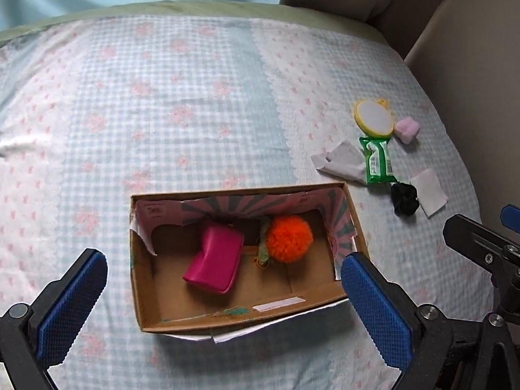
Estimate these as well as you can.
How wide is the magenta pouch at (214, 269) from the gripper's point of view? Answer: 0.060 m wide.
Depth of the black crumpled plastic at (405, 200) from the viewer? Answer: The camera is 0.479 m from the black crumpled plastic at (405, 200).
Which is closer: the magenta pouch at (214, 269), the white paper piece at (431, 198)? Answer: That's the magenta pouch.
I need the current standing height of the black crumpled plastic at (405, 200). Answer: Its top is 0.033 m up.
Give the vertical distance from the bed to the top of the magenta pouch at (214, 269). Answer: It reaches 0.050 m.
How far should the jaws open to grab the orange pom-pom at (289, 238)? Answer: 0.067 m
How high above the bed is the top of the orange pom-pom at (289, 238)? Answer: Its top is 0.058 m up.
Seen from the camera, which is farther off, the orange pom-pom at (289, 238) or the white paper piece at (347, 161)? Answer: It would be the white paper piece.
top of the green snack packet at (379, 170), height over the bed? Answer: Its top is 0.039 m up.
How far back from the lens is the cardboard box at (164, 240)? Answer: About 0.418 m.
